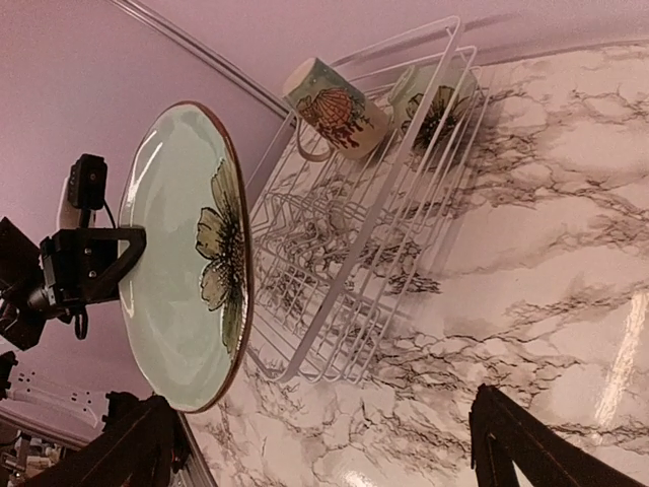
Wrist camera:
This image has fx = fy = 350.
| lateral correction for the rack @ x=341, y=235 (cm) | 3.6 to the right |
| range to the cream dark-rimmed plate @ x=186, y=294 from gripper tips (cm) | 14.4 |
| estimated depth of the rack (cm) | 48.3 |
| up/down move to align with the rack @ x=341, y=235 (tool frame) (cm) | 11.8 down |
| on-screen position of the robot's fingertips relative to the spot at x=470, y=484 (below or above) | above |
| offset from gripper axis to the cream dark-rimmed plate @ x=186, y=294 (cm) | 8.3 to the left, 3.5 down |
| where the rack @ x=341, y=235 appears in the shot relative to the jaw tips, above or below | above |
